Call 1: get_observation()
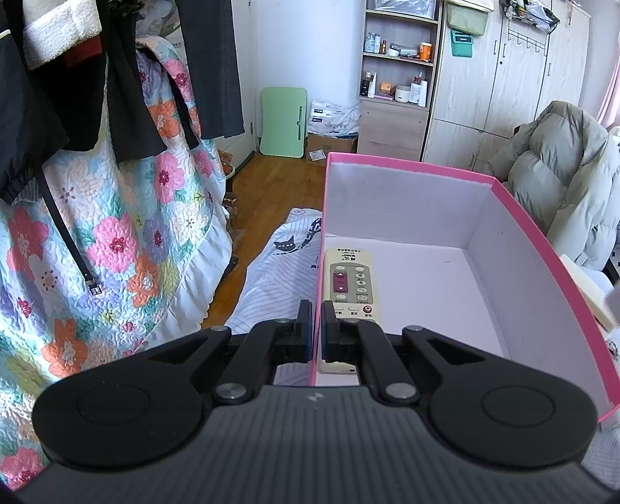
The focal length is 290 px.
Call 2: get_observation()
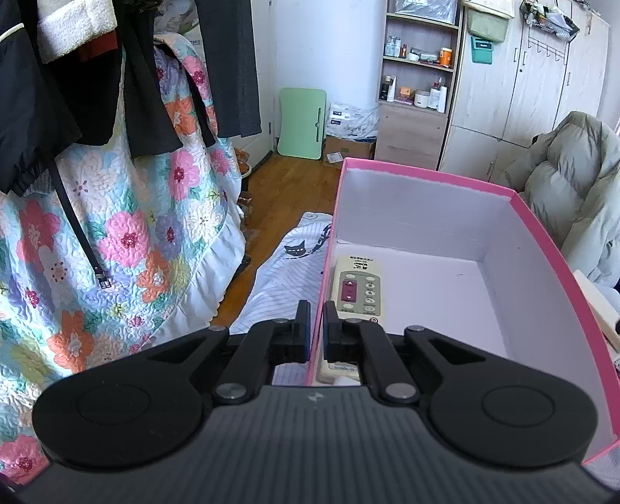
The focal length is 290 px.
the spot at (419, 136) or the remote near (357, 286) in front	remote near (357, 286)
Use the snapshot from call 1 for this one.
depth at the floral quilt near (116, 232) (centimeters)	59
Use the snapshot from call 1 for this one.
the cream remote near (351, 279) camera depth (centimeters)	28
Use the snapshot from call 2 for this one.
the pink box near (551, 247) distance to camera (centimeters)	20
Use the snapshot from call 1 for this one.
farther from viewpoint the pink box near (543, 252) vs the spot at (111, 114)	spot at (111, 114)
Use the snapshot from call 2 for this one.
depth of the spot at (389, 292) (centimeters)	29
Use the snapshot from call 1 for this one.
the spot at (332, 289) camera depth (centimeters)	27
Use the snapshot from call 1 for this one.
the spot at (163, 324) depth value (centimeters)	83
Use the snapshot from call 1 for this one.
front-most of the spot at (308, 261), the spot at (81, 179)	spot at (308, 261)
